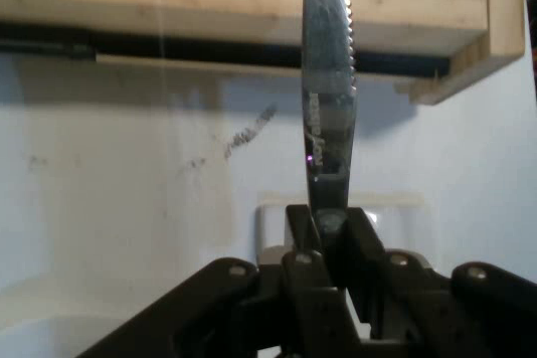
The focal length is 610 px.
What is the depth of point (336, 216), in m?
0.174
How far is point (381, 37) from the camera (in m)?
0.298
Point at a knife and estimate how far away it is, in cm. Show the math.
Pixel: (328, 61)
Edge pixels: (302, 71), (353, 69)
Apparent span = √((353 - 302)² + (71 - 69)²) = 51 px
True span ≈ 1.4 cm
Distance from the camera = focal length · true span / apparent span = 610 · 1.4 / 51 = 16.7 cm
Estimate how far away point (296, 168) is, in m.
0.383
